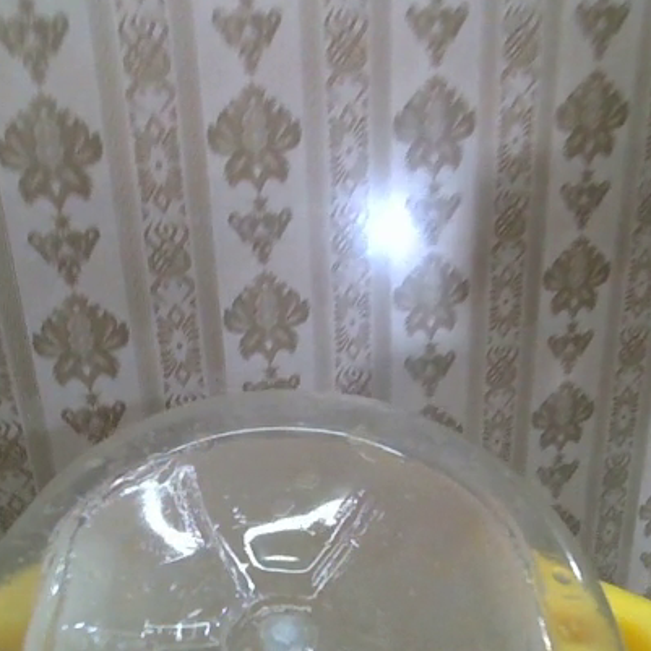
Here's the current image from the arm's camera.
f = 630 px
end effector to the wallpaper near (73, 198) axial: 370 mm
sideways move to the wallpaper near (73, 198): 146 mm to the left
